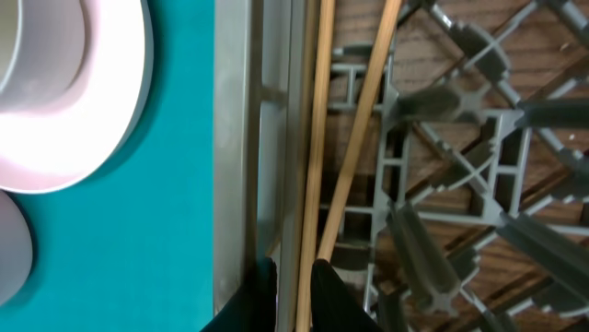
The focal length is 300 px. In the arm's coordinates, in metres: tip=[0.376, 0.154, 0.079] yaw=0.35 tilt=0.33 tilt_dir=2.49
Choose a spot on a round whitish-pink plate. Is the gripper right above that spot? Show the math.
Round whitish-pink plate: pixel (62, 137)
Going straight down, the gripper lands at: (311, 220)
Gap right in the picture ≈ -0.171 m
Gap up in the picture ≈ 0.036 m
Picture right, in the arm's axes = (cos(yaw), sin(yaw)) = (cos(0.35), sin(0.35)) = (0.939, 0.343)
Picture up, in the arm's axes = (-sin(yaw), cos(yaw)) = (-0.343, 0.939)
Move = gap right × picture right + gap up × picture up = -0.171 × (0.939, 0.343) + 0.036 × (-0.343, 0.939) = (-0.173, -0.025) m
New position = tip + move = (0.376, 0.154) + (-0.173, -0.025) = (0.203, 0.129) m
Length of the move = √((-0.173)² + (-0.025)²) = 0.175 m
Lined up (within 0.02 m)? 0.175 ≥ 0.02, so no
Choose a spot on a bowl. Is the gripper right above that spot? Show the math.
Bowl: pixel (41, 24)
Going straight down, the gripper lands at: (311, 220)
Gap right in the picture ≈ -0.137 m
Gap up in the picture ≈ 0.095 m
Picture right, in the arm's axes = (cos(yaw), sin(yaw)) = (cos(0.35), sin(0.35)) = (0.939, 0.343)
Picture up, in the arm's axes = (-sin(yaw), cos(yaw)) = (-0.343, 0.939)
Move = gap right × picture right + gap up × picture up = -0.137 × (0.939, 0.343) + 0.095 × (-0.343, 0.939) = (-0.161, 0.042) m
New position = tip + move = (0.376, 0.154) + (-0.161, 0.042) = (0.215, 0.196) m
Length of the move = √((-0.161)² + 0.042²) = 0.166 m
Lined up (within 0.02 m)? 0.166 ≥ 0.02, so no
